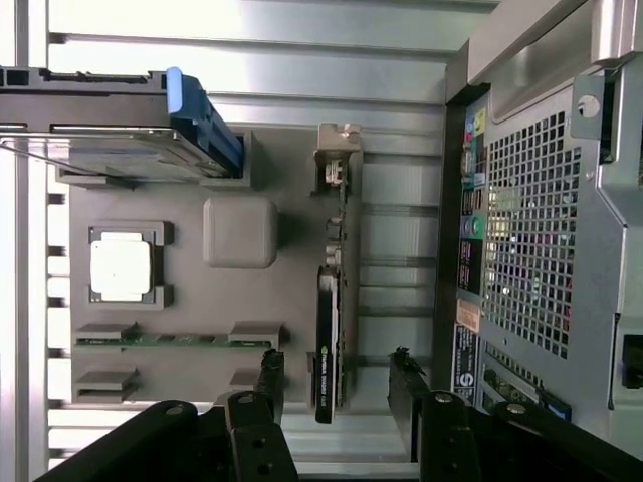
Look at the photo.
closest between the spot at pixel <246, 151> and the spot at pixel <622, 133>: spot at pixel <622, 133>
distance camera to the thin green circuit-board gpu located at <331, 342> (inches): 9.0
the spot at pixel <496, 438> depth (inches): 3.6
the spot at pixel <487, 116> observed depth (inches): 9.9
sensor-to-spot at pixel <440, 461> distance (inches): 3.0
estimated depth of the spot at pixel <332, 168> (inches): 8.8
distance between the spot at pixel <496, 438> and the thin green circuit-board gpu located at <331, 342> (inches): 5.6
distance camera to the spot at pixel <562, 62> (inches): 7.1
